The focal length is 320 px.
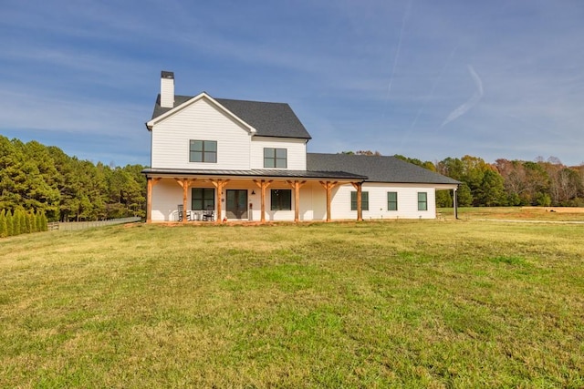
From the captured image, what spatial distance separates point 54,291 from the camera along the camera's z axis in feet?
17.0

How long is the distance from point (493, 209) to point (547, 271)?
35574mm

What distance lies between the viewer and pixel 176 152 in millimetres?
18875

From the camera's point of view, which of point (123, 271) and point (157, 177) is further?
point (157, 177)

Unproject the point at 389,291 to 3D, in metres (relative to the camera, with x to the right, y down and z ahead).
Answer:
(1.53, 1.52, 5.03)

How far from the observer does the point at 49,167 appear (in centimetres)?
4247

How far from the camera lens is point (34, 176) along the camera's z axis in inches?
1510

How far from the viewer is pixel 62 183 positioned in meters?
46.5

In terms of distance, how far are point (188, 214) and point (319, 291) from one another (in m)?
15.3

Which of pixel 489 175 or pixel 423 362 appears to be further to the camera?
pixel 489 175

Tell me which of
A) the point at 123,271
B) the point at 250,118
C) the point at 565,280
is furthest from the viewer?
the point at 250,118

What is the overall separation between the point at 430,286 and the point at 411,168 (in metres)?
21.0

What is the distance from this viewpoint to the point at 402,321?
12.5 ft

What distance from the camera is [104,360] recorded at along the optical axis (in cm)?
297

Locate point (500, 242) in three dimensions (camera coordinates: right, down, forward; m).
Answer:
(6.48, 1.50, 9.96)

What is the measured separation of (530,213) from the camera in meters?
30.3

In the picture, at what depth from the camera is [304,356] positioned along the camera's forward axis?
2961mm

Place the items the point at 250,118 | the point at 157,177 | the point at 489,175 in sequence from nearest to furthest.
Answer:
the point at 157,177, the point at 250,118, the point at 489,175

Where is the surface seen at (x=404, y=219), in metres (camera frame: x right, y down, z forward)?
(7.73, 1.69, 21.97)

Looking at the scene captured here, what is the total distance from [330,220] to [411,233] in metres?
6.37

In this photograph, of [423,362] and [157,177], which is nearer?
[423,362]

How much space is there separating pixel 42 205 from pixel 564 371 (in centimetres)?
4751

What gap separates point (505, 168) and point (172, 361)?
8953cm
